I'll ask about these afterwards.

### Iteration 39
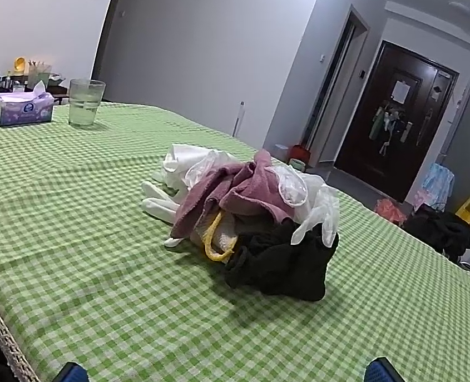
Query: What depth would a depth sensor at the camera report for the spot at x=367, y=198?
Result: 4.14 meters.
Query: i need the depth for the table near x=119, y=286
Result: 0.30 meters.
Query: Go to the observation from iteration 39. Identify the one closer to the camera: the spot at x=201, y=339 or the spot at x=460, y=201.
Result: The spot at x=201, y=339.

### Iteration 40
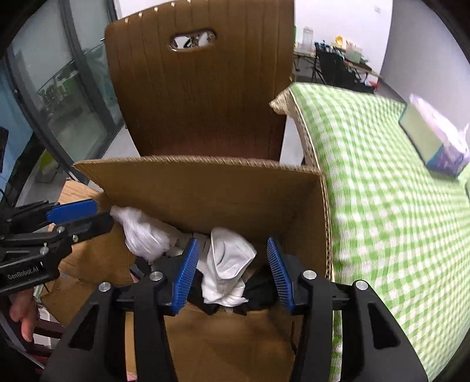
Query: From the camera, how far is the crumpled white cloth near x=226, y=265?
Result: 0.26 meters.
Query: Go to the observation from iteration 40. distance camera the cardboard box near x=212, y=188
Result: 0.19 meters.
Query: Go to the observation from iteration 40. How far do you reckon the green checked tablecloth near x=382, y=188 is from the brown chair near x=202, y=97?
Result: 0.35 meters.
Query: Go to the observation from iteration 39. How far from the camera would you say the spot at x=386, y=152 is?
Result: 4.69 meters.
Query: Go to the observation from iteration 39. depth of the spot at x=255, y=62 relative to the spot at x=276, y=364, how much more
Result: 2.91 meters.
